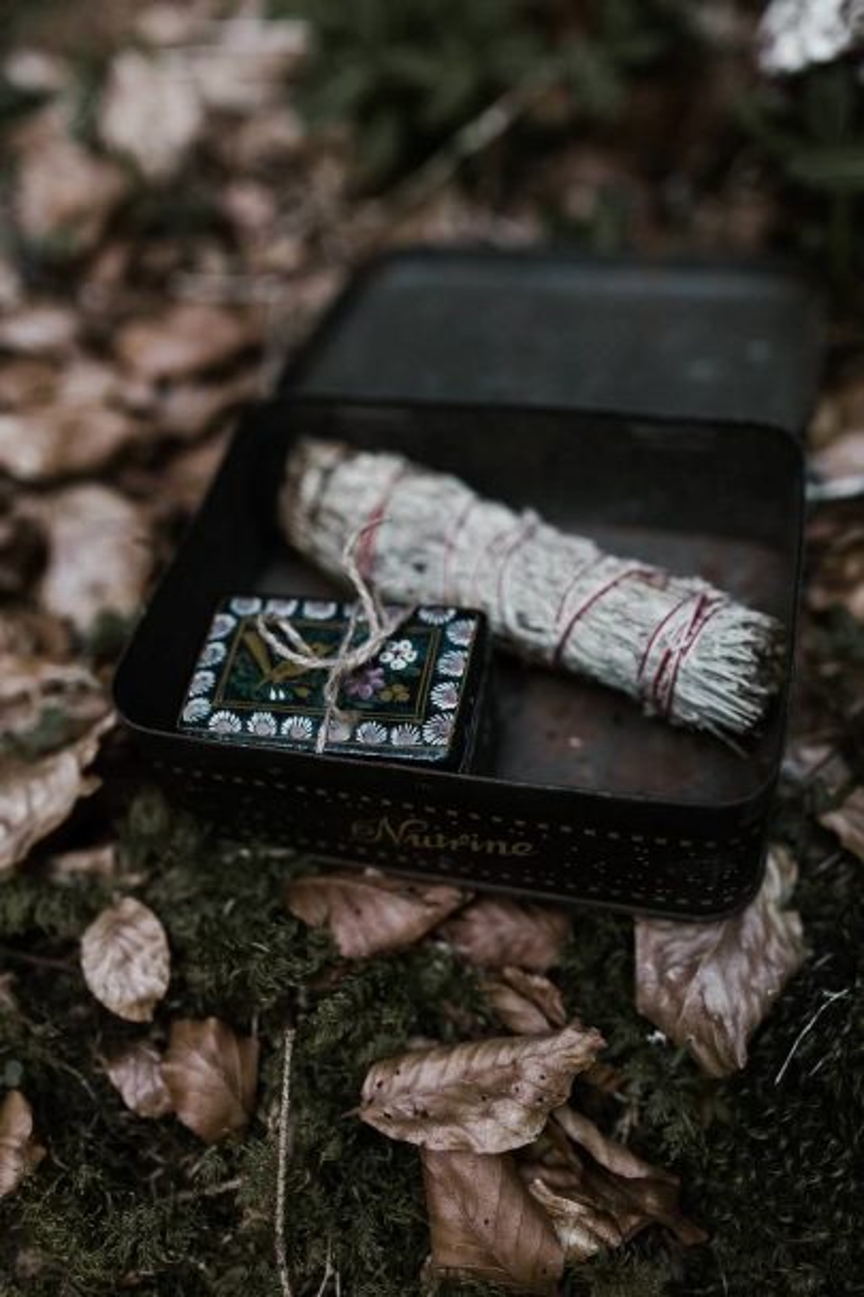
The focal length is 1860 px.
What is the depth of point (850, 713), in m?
0.625
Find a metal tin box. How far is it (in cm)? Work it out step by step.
Location: (551, 728)
Edges: (340, 856), (743, 280)
Size in the image = sqrt((743 - 340)^2 + (856 - 280)^2) = 703 px
Real size ≈ 23.3 cm
Depth = focal length * real size / size in the image = 1860 * 23.3 / 703 = 61.6 cm
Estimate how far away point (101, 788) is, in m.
0.627
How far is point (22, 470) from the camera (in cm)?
71.5
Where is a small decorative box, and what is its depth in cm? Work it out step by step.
Location: (368, 702)
Edges: (193, 675), (481, 692)
Size in the image = sqrt((481 - 193)^2 + (692 - 675)^2) = 289 px
Real size ≈ 8.8 cm
Depth = focal length * real size / size in the image = 1860 * 8.8 / 289 = 56.6 cm
